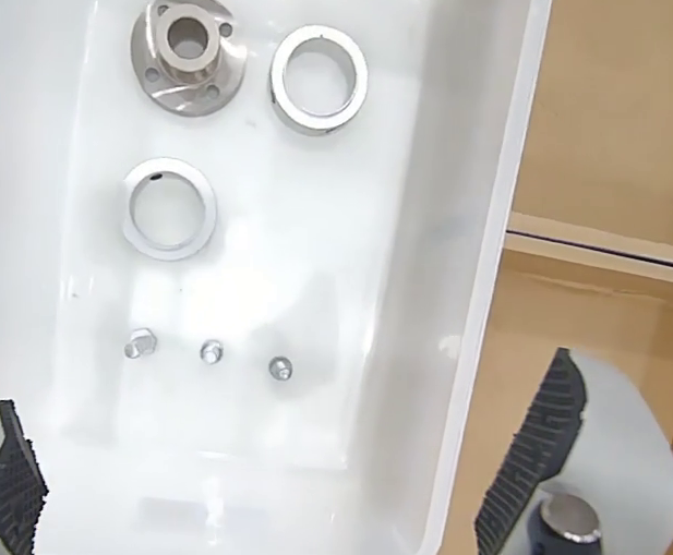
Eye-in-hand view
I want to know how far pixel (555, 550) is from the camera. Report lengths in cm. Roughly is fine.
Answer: around 7 cm
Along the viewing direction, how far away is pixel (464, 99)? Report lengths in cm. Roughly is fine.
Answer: around 26 cm
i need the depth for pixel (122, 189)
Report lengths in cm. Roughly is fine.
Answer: around 26 cm
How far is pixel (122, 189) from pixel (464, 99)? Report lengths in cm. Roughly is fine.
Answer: around 17 cm
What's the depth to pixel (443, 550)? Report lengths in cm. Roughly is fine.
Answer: around 31 cm
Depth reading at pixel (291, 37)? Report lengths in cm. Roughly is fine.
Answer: around 28 cm
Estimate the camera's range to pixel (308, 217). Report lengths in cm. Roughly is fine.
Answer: around 29 cm
